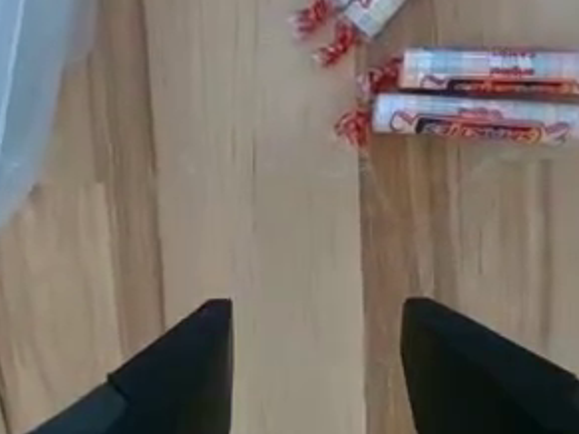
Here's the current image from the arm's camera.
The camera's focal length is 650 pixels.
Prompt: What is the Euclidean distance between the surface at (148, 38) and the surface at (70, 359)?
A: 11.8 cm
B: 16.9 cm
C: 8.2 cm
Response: A

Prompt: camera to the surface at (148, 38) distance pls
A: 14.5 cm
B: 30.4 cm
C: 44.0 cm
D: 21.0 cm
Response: D

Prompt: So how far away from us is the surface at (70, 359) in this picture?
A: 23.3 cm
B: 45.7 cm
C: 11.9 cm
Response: A

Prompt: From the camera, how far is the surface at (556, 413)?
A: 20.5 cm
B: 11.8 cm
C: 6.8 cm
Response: C

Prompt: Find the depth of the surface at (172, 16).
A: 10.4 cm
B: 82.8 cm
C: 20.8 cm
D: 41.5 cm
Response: C

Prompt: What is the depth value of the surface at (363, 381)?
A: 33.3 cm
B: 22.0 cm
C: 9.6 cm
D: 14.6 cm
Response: B

